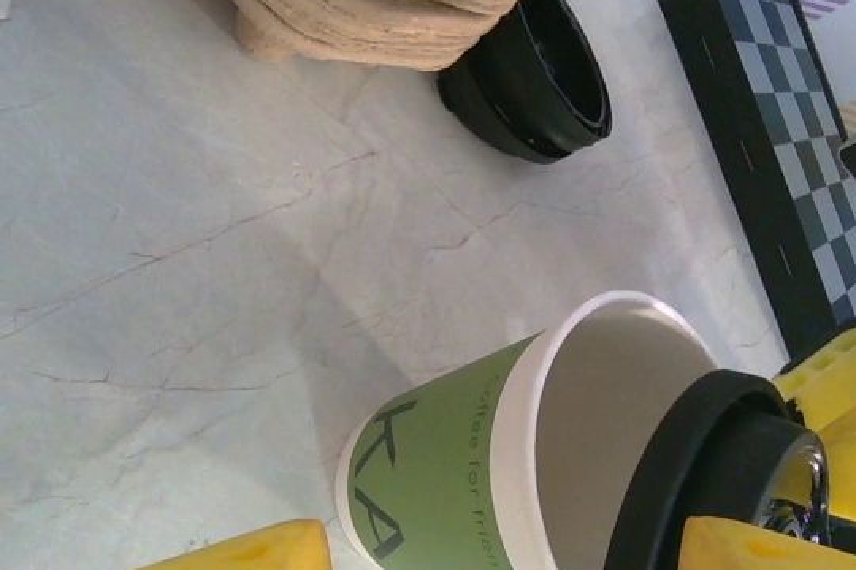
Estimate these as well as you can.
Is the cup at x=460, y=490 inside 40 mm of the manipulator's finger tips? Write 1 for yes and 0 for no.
0
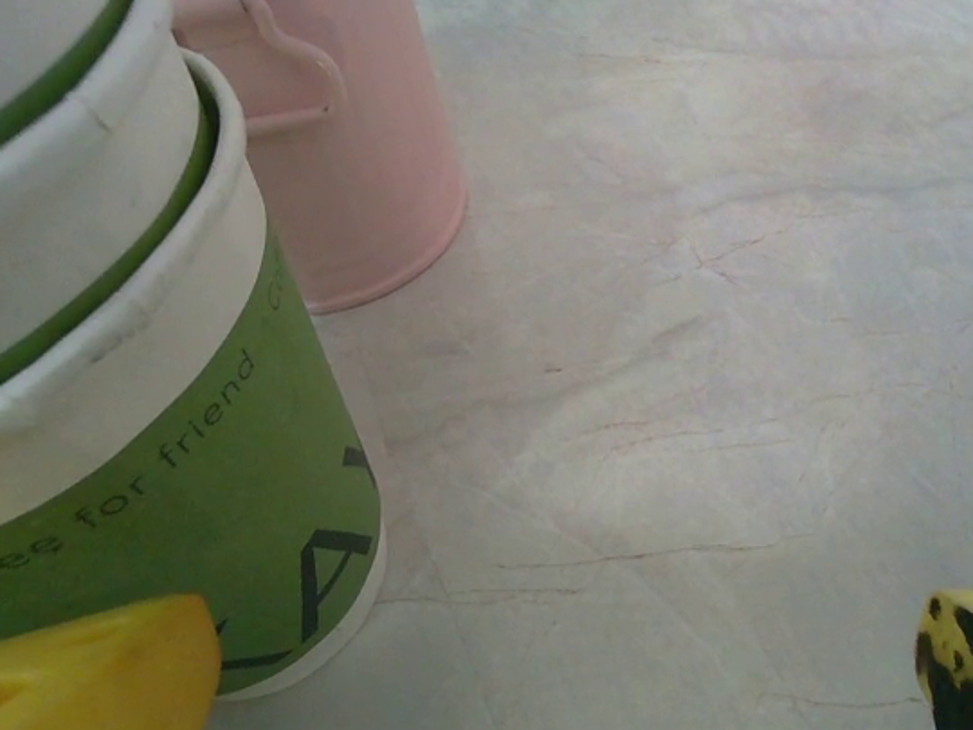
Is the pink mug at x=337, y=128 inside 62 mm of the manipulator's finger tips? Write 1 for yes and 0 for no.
0
